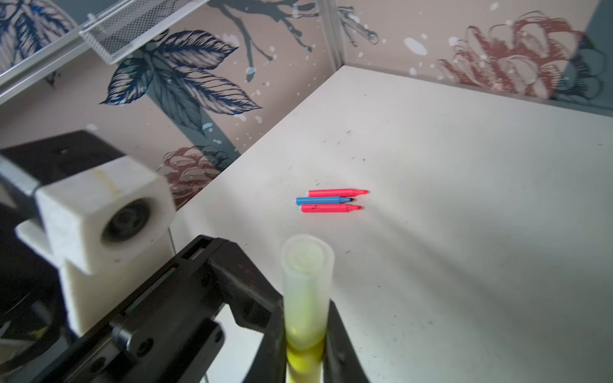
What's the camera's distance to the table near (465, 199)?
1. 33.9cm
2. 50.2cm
1
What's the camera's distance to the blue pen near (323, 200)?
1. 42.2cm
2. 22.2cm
1
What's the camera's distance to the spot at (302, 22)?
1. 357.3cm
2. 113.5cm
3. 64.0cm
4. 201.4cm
3
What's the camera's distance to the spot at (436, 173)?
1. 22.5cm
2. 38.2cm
2
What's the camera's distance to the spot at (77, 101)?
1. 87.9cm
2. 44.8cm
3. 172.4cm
2
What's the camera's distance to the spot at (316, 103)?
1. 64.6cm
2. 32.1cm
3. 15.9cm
1
